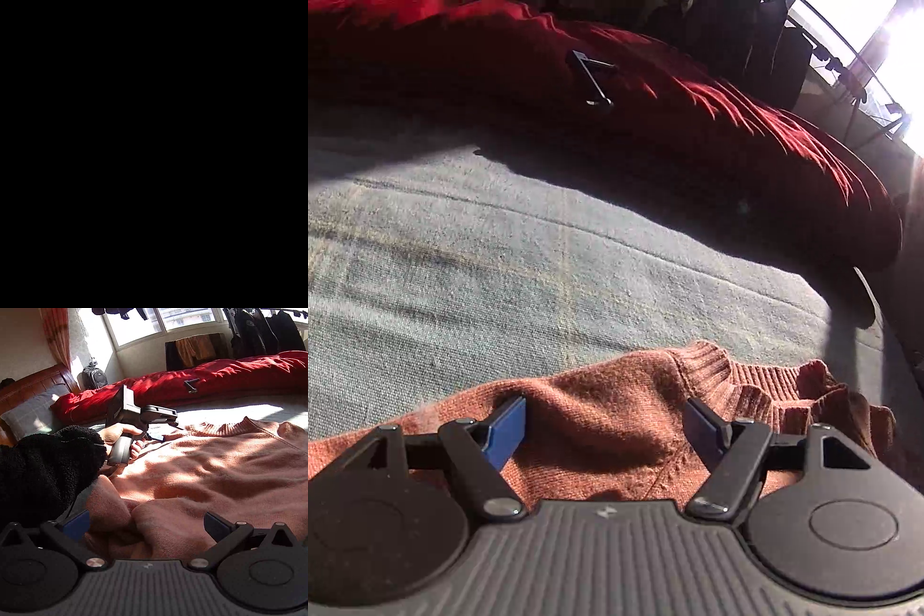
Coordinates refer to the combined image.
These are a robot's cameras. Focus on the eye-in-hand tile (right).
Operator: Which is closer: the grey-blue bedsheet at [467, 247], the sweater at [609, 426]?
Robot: sweater
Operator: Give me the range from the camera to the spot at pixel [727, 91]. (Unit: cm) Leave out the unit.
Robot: 45.8
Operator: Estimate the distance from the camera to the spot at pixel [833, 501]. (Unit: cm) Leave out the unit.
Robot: 5.4
